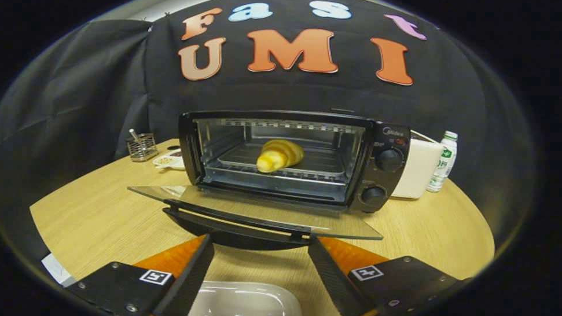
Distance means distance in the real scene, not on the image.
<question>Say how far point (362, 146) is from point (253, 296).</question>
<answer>~9.4 inches</answer>
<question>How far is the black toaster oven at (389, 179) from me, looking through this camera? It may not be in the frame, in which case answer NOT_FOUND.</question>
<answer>~8.6 inches</answer>
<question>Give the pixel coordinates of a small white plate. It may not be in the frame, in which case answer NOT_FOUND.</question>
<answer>(168, 160)</answer>
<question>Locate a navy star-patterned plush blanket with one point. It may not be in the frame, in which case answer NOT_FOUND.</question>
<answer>NOT_FOUND</answer>
